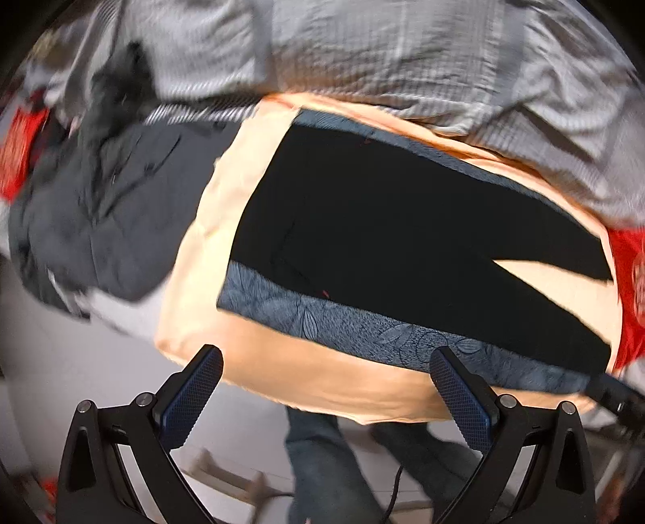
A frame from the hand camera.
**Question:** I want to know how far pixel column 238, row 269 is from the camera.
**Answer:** 31.0 cm from the camera.

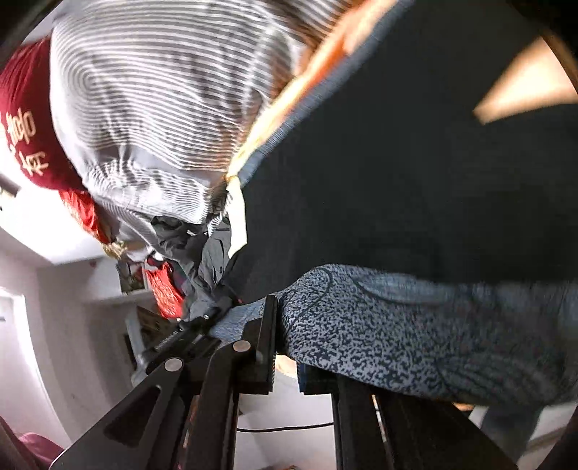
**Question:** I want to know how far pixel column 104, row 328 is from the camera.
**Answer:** 223.9 cm from the camera.

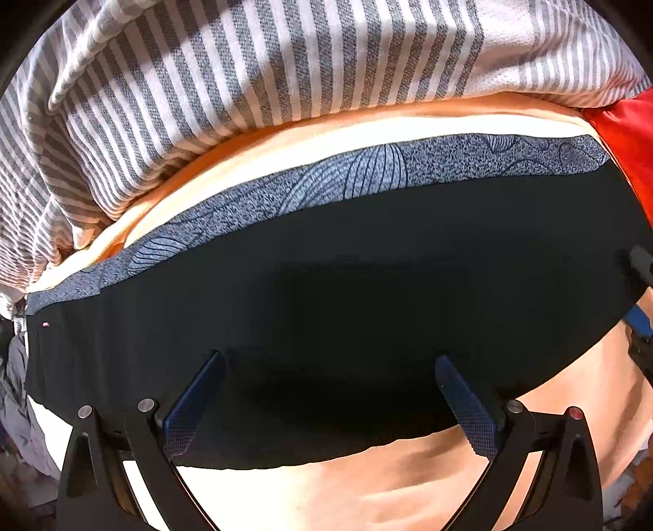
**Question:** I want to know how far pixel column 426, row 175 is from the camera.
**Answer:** 15.2 cm from the camera.

